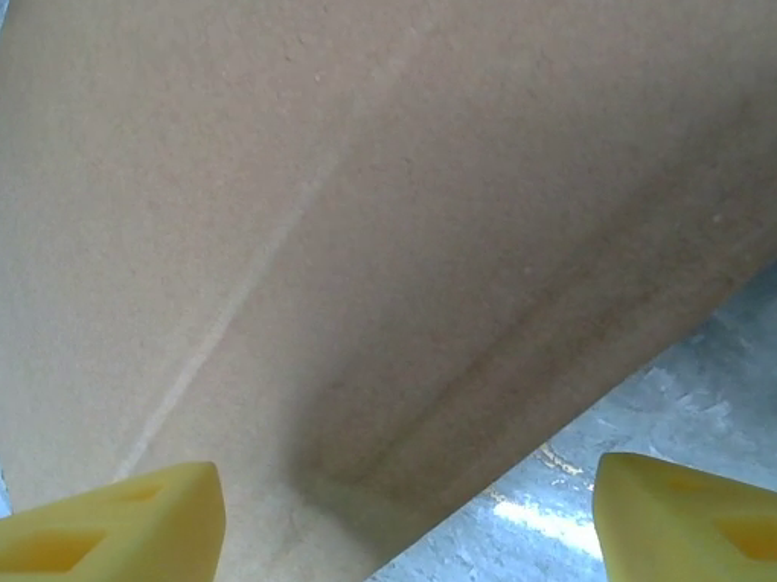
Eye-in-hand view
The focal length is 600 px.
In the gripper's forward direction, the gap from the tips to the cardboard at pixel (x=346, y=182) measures 1 inch.
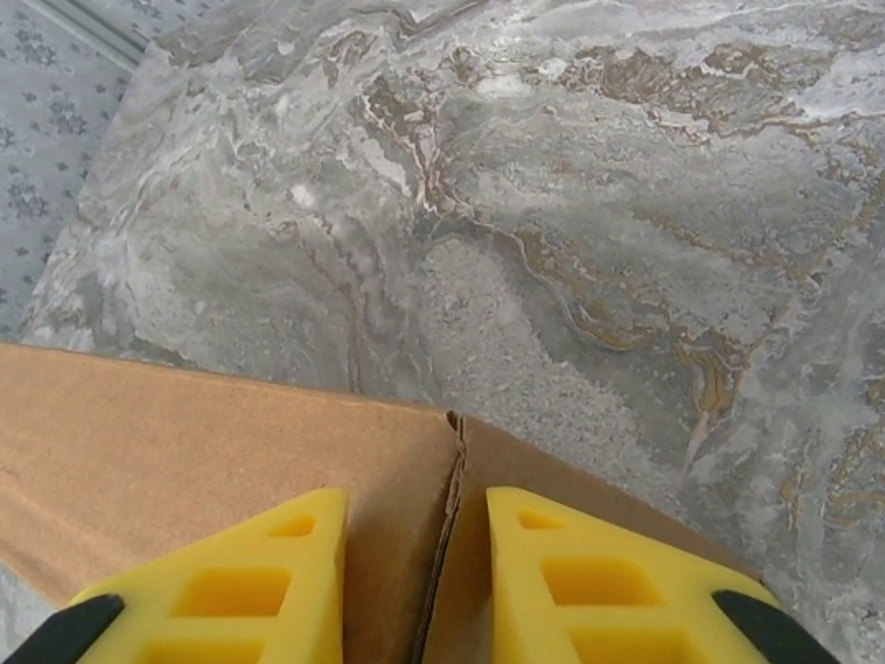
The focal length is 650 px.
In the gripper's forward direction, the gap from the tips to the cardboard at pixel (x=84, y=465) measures 2 inches.
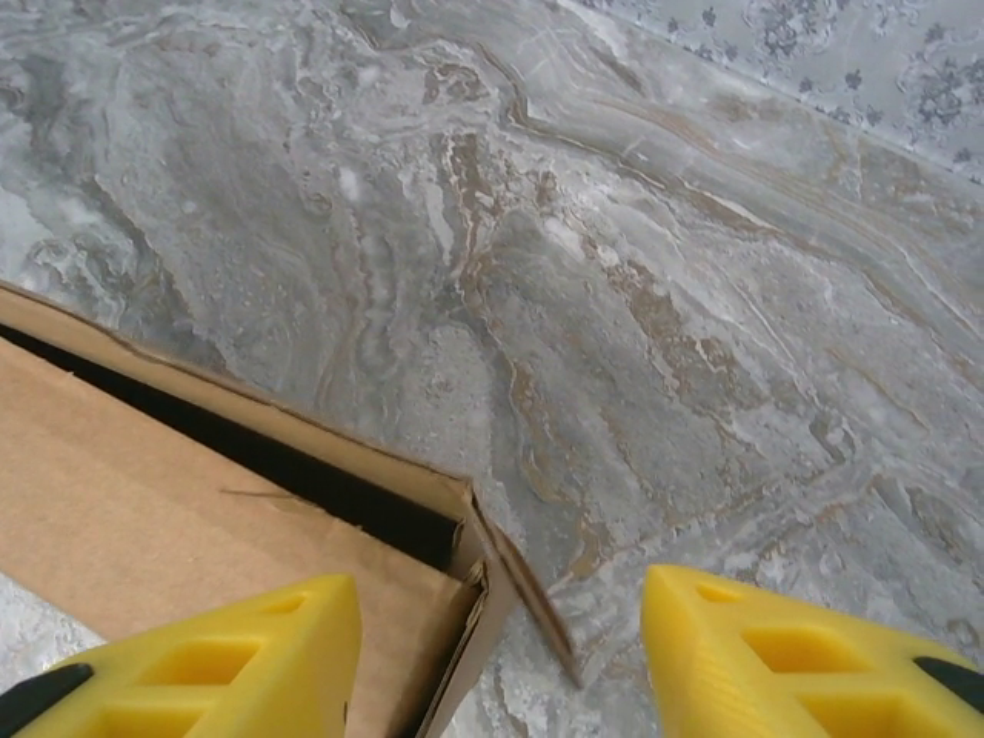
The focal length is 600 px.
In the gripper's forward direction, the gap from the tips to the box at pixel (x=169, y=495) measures 2 inches.
